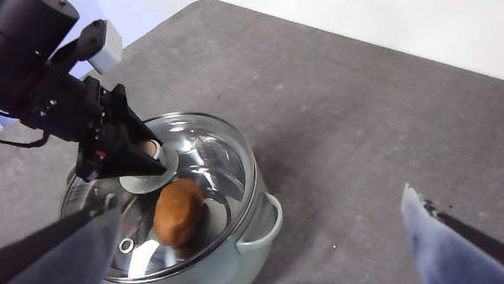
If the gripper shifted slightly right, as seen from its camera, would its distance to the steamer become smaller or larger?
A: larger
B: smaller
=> A
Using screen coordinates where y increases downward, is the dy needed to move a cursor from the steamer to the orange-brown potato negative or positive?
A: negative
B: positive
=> A
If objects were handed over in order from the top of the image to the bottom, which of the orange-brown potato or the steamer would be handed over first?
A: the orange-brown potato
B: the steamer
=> A
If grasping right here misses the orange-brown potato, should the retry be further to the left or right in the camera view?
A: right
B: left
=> B
